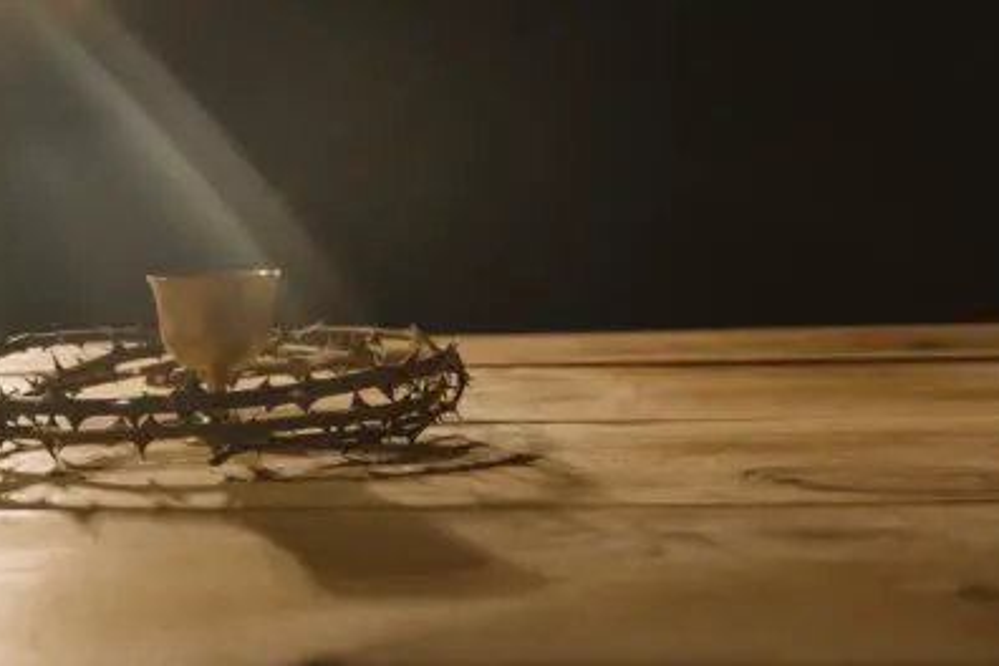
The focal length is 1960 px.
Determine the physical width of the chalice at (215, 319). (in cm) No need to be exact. about 5 cm
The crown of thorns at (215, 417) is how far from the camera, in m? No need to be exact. about 0.81 m
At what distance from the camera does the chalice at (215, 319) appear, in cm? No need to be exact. about 90 cm
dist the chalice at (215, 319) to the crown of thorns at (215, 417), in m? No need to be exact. about 0.10 m
